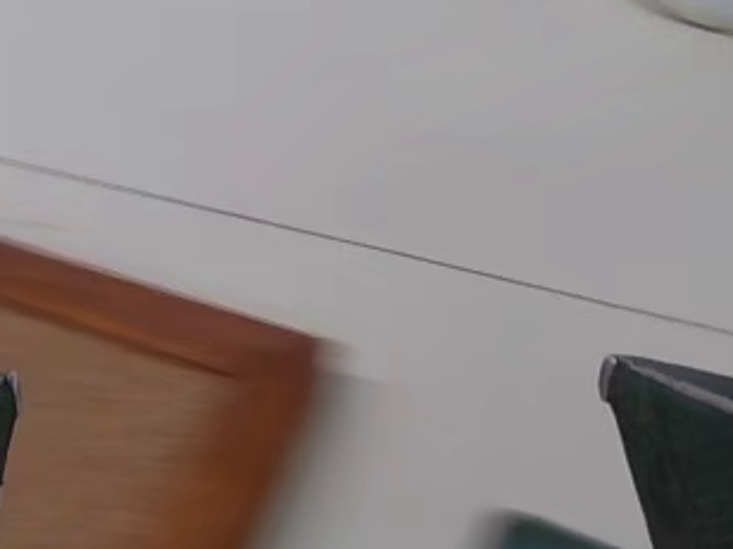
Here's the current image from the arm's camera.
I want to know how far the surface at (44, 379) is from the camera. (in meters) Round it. Roughly 0.20 meters.
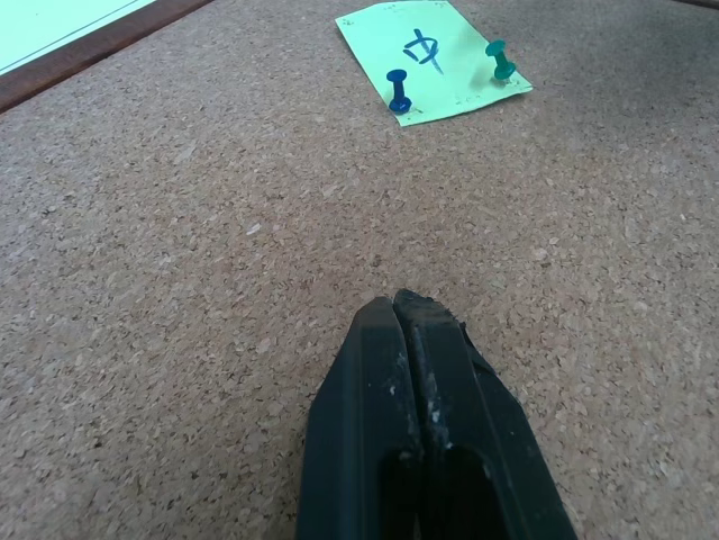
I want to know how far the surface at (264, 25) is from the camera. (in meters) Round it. Roughly 0.19 meters.
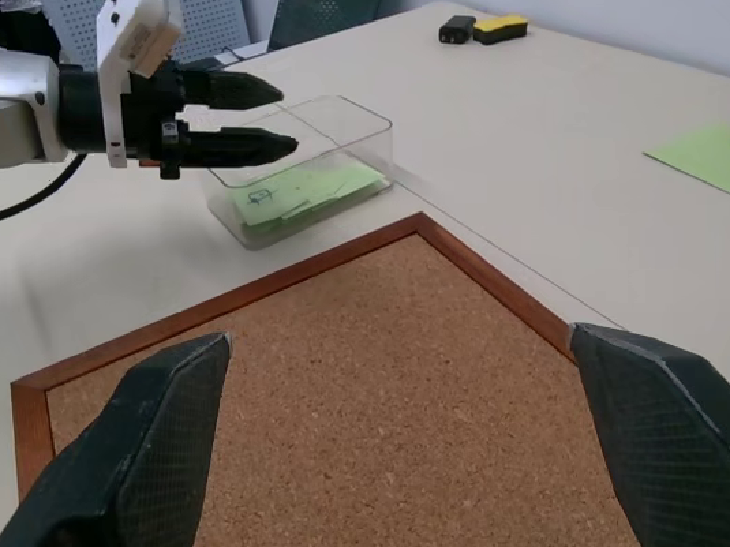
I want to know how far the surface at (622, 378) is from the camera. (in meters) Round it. Roughly 0.08 meters.
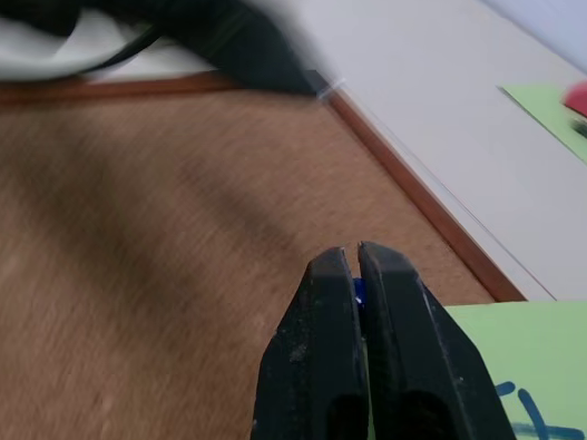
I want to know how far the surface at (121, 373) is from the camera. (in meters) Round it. Roughly 0.16 meters.
